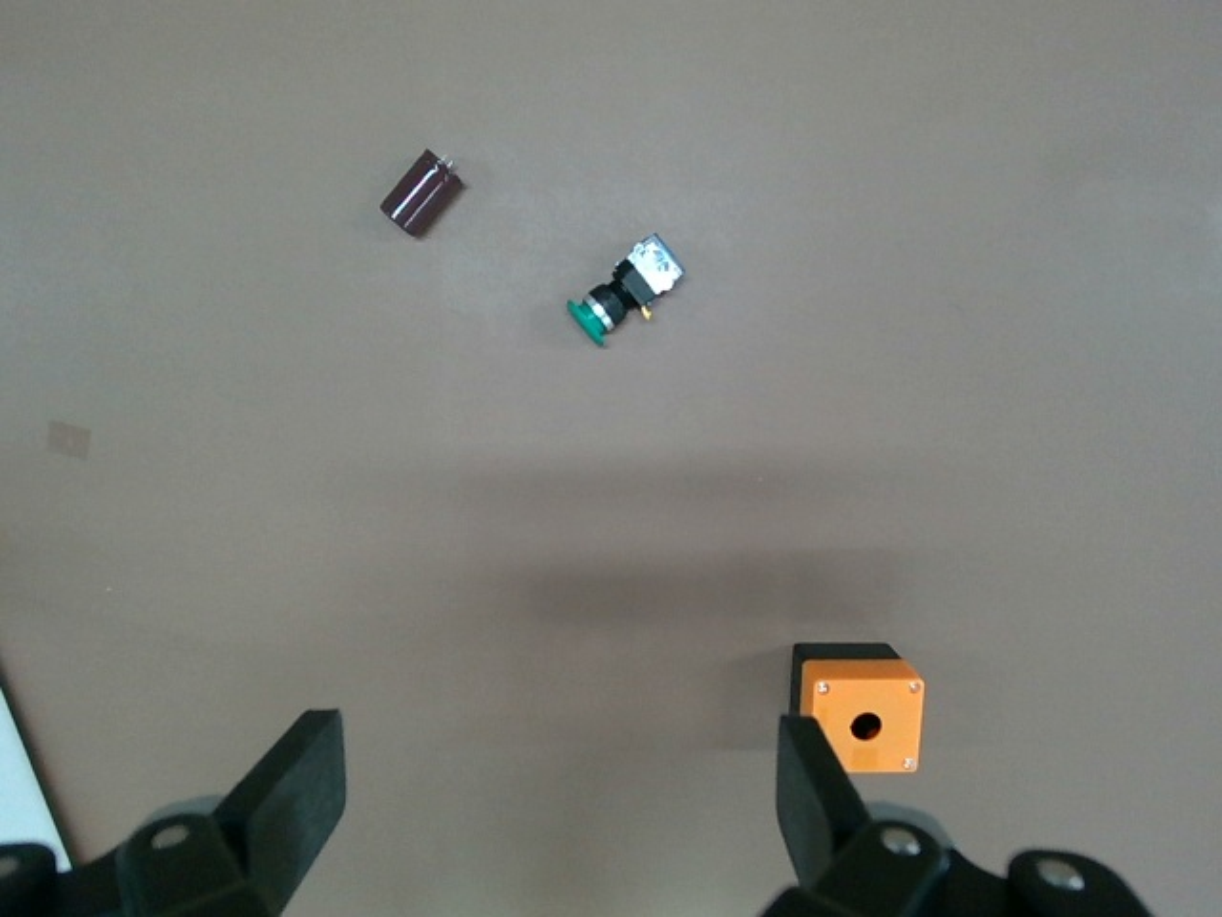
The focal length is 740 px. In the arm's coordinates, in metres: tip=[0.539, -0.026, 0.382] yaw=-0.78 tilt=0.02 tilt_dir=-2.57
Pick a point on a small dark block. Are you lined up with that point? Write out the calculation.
Small dark block: at (421, 190)
Spot straight below the gripper: (598, 470)
Gap right in the picture ≈ -0.114 m
Gap up in the picture ≈ 0.194 m
Picture right, in the arm's axes = (cos(yaw), sin(yaw)) = (cos(-0.78), sin(-0.78)) = (0.711, -0.703)
Picture up, in the arm's axes = (-sin(yaw), cos(yaw)) = (0.703, 0.711)
Move = gap right × picture right + gap up × picture up = -0.114 × (0.711, -0.703) + 0.194 × (0.703, 0.711) = (0.055, 0.218) m
Target = tip + move = (0.539, -0.026) + (0.055, 0.218) = (0.594, 0.192) m
Distance to move = √(0.055² + 0.218²) = 0.225 m
Lined up (within 0.02 m)? 0.225 ≥ 0.02, so no
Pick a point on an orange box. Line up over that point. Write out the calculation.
Orange box: at (863, 711)
Spot straight below the gripper: (598, 470)
Gap right in the picture ≈ 0.184 m
Gap up in the picture ≈ -0.164 m
Picture right, in the arm's axes = (cos(yaw), sin(yaw)) = (cos(-0.78), sin(-0.78)) = (0.711, -0.703)
Picture up, in the arm's axes = (-sin(yaw), cos(yaw)) = (0.703, 0.711)
Move = gap right × picture right + gap up × picture up = 0.184 × (0.711, -0.703) + (-0.164) × (0.703, 0.711) = (0.016, -0.246) m
Target = tip + move = (0.539, -0.026) + (0.016, -0.246) = (0.555, -0.272) m
Distance to move = √(0.016² + (-0.246)²) = 0.247 m
Lined up already (within 0.02 m)? 0.247 ≥ 0.02, so no
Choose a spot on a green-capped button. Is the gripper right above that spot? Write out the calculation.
Green-capped button: at (623, 300)
Spot straight below the gripper: (598, 470)
Gap right in the picture ≈ 0.019 m
Gap up in the picture ≈ 0.120 m
Picture right, in the arm's axes = (cos(yaw), sin(yaw)) = (cos(-0.78), sin(-0.78)) = (0.711, -0.703)
Picture up, in the arm's axes = (-sin(yaw), cos(yaw)) = (0.703, 0.711)
Move = gap right × picture right + gap up × picture up = 0.019 × (0.711, -0.703) + 0.120 × (0.703, 0.711) = (0.098, 0.072) m
Target = tip + move = (0.539, -0.026) + (0.098, 0.072) = (0.637, 0.046) m
Distance to move = √(0.098² + 0.072²) = 0.122 m
Lined up (within 0.02 m)? 0.122 ≥ 0.02, so no
